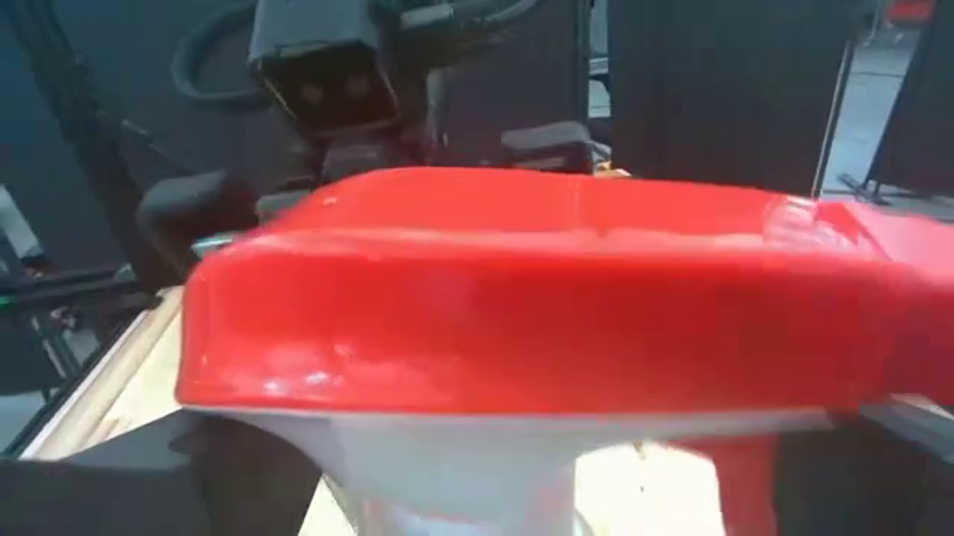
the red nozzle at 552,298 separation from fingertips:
4.4 cm
